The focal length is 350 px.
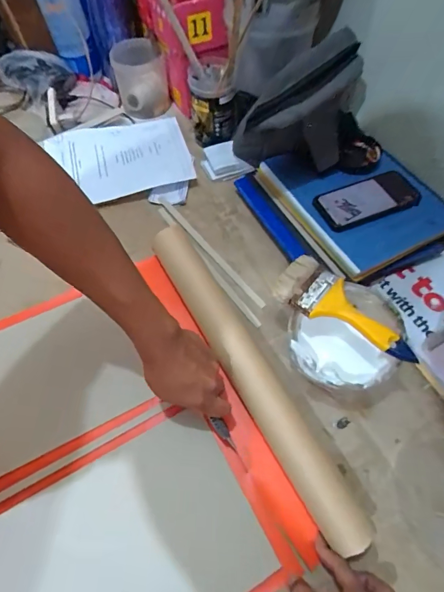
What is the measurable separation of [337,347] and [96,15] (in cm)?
86.4

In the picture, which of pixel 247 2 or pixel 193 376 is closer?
pixel 193 376

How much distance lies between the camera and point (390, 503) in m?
0.420

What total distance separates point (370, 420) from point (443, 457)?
0.301ft

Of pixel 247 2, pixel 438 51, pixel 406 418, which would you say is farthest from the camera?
pixel 438 51

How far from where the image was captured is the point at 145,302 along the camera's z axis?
1.214 feet

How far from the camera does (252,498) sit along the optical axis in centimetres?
43.6

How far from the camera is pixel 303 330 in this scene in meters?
0.508

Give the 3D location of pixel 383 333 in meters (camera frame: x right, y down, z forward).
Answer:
(0.200, 0.047, 0.433)

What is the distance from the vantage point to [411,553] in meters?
0.395

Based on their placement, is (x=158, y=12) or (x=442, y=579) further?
(x=158, y=12)

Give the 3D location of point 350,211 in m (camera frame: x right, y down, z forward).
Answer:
(0.212, -0.139, 0.576)

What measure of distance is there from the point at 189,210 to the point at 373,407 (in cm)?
45.6

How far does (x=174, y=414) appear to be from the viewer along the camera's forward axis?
0.470 metres

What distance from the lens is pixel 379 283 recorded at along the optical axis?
22.25 inches

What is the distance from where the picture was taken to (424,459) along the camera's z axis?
17.41 inches

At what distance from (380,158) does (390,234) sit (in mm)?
172

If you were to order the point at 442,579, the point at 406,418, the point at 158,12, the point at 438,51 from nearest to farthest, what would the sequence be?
the point at 442,579
the point at 406,418
the point at 158,12
the point at 438,51

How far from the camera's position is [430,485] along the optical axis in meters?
0.426

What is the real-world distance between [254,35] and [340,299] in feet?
1.573

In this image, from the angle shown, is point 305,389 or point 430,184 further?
point 430,184

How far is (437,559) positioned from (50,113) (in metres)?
1.000

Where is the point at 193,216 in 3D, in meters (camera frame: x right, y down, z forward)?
(-0.053, -0.149, 0.658)
